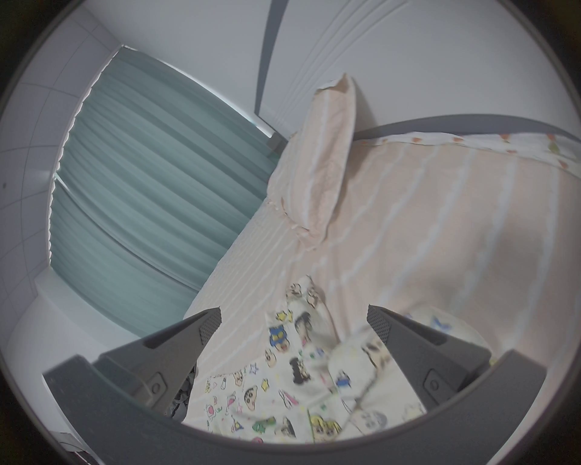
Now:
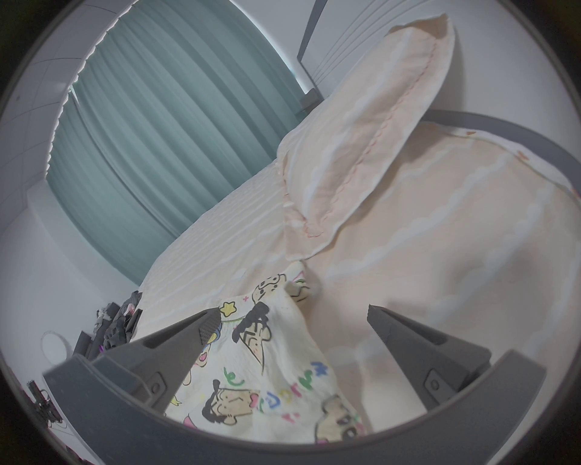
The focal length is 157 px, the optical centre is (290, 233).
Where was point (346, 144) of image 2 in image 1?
[315, 184]
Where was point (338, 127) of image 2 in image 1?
[308, 176]
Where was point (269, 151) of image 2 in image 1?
[256, 193]
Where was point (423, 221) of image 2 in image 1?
[362, 207]
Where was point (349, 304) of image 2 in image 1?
[342, 254]
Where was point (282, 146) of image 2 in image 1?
[271, 188]
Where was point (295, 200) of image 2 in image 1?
[298, 222]
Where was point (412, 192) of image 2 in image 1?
[356, 194]
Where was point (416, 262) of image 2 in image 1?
[363, 225]
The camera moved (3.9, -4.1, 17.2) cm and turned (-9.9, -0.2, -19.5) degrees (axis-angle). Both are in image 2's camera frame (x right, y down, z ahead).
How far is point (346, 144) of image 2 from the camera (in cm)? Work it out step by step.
In image 1: (315, 184)
Lens distortion: too large to triangulate
Depth ~ 17.4 cm
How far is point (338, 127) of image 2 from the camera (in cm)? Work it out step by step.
In image 1: (308, 176)
Lens distortion: too large to triangulate
Depth ~ 17.5 cm
